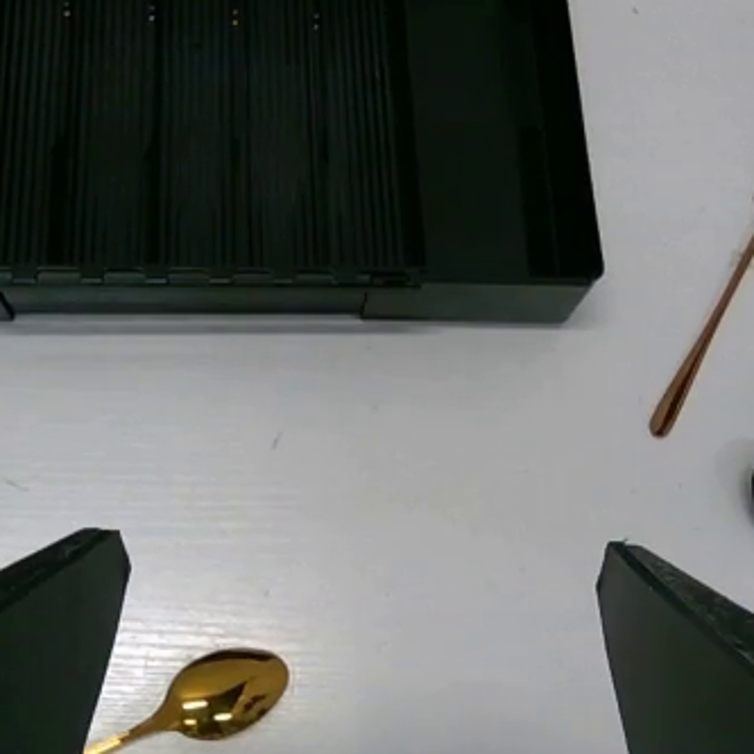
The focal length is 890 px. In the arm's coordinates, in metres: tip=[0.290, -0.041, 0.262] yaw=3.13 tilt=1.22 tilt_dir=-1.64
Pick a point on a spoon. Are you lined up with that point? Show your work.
Spoon: pixel (223, 693)
Spot straight below the gripper: (288, 685)
Error right in the image ≈ -0.027 m
Error up in the image ≈ -0.004 m
Image right, in the arm's axes = (cos(yaw), sin(yaw)) = (cos(3.13), sin(3.13)) = (-1.000, 0.012)
Image up, in the arm's axes = (-sin(yaw), cos(yaw)) = (-0.012, -1.000)
Move = error right × image right + error up × image up = -0.027 × (-1.000, 0.012) + (-0.004) × (-0.012, -1.000) = (0.027, 0.004) m
Goal = tip + move = (0.290, -0.041) + (0.027, 0.004) = (0.317, -0.037) m
Length of the move = √(0.027² + 0.004²) = 0.027 m
Lined up (within 0.02 m)? 0.027 ≥ 0.02, so no
